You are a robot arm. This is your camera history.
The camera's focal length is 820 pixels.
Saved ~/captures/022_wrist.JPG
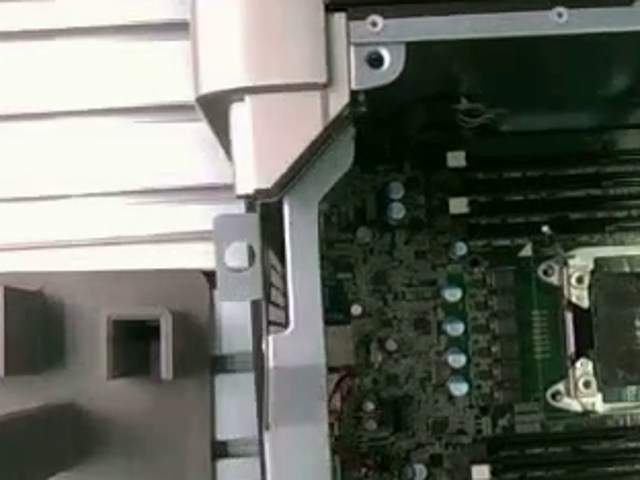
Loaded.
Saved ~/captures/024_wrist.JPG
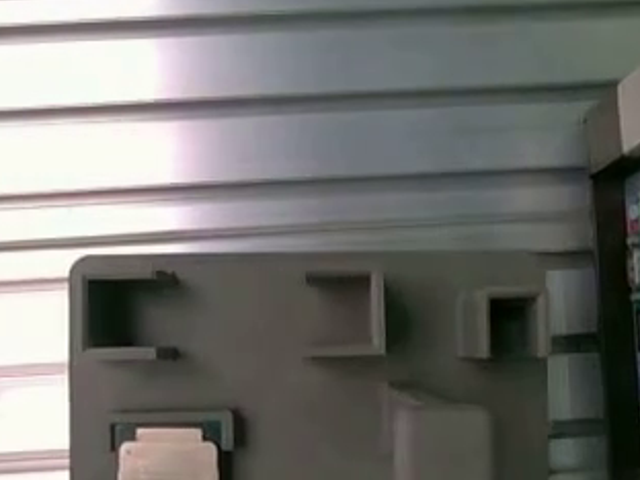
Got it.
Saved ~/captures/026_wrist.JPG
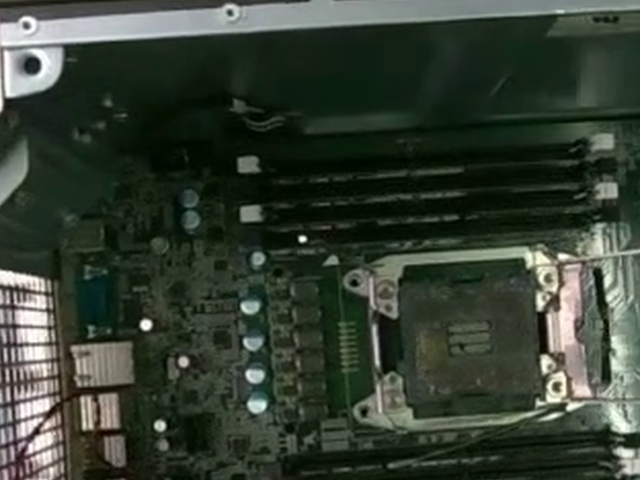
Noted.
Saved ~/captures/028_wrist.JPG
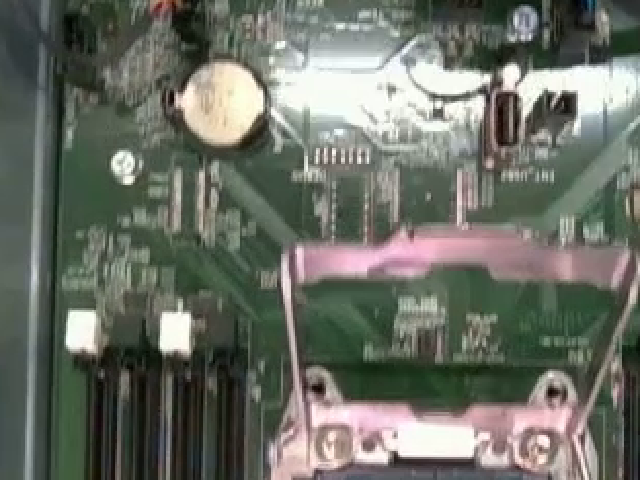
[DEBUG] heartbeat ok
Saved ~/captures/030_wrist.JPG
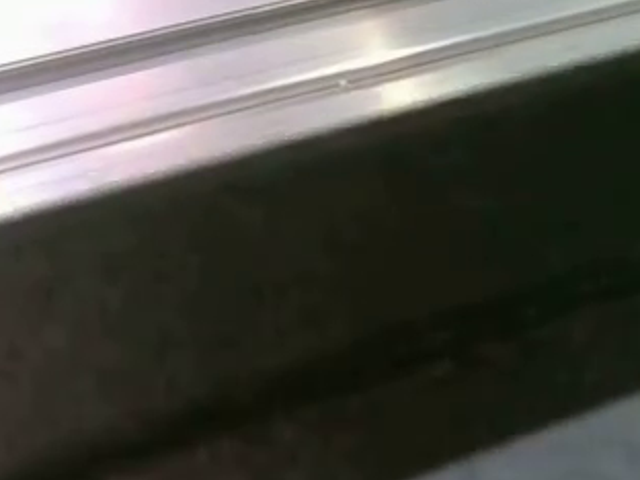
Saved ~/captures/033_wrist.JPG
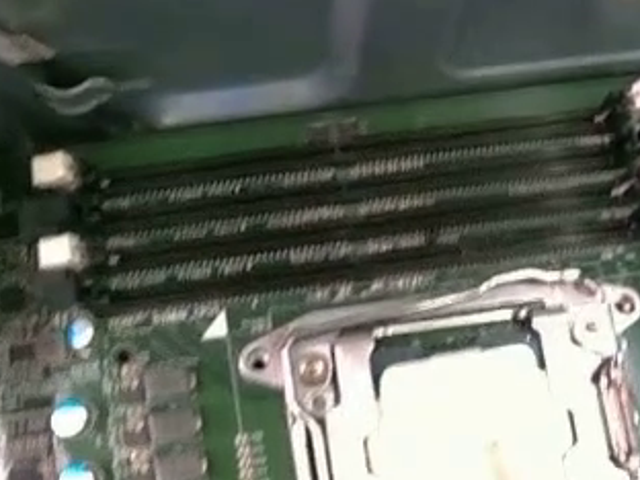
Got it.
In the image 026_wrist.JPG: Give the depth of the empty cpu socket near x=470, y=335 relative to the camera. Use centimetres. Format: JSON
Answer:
{"result_cm": 34.4}
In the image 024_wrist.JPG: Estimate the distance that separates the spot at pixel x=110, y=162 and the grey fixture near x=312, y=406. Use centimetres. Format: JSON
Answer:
{"result_cm": 14.7}
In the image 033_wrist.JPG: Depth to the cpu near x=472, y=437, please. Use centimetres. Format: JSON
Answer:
{"result_cm": 18.7}
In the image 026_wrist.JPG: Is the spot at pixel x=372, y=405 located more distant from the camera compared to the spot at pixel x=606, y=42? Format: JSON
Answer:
{"result": true}
